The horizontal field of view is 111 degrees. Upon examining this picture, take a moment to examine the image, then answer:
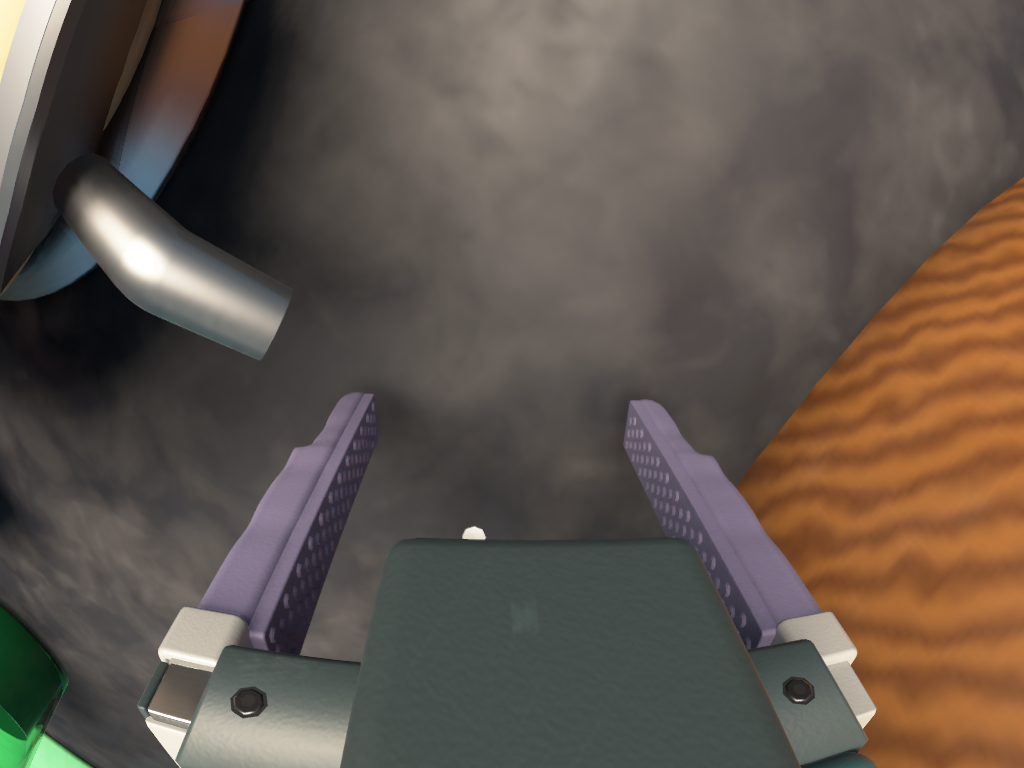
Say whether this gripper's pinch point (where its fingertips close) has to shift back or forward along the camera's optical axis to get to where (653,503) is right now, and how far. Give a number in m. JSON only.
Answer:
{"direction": "back", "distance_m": 0.032}

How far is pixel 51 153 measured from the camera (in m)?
0.077

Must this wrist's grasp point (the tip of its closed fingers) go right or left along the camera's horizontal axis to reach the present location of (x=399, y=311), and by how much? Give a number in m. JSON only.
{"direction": "left", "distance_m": 0.034}

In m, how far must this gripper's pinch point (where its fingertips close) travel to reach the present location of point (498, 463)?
0.032

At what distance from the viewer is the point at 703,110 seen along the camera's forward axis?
14.5 cm

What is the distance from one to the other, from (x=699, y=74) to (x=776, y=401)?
12.3cm

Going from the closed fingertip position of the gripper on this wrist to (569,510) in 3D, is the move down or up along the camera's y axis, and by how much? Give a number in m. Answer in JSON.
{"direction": "down", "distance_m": 0.039}

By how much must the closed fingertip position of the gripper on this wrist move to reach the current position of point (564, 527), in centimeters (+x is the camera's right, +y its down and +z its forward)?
(2.4, 4.7, 4.0)

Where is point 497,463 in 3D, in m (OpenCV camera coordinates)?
(-0.005, 0.030, 0.195)

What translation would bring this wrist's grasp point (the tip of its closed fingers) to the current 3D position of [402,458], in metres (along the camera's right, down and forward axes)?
(-0.038, 0.016, 0.026)

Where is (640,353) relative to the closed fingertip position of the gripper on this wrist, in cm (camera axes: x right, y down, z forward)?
(4.7, -2.2, 1.0)

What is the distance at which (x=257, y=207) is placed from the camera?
155 millimetres

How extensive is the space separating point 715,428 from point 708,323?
4.3 cm

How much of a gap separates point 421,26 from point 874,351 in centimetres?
19.2

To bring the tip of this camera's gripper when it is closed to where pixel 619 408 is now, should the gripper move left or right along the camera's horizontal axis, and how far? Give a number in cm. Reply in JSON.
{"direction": "right", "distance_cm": 4.2}

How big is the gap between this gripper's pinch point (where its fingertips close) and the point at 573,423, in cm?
3.3

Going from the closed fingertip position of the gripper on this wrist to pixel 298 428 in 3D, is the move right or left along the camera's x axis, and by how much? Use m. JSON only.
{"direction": "left", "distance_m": 0.078}

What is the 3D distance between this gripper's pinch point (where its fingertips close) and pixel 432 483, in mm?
49

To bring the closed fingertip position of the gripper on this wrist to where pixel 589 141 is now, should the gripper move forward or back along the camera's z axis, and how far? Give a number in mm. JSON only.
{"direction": "back", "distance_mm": 19}

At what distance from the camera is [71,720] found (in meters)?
0.330
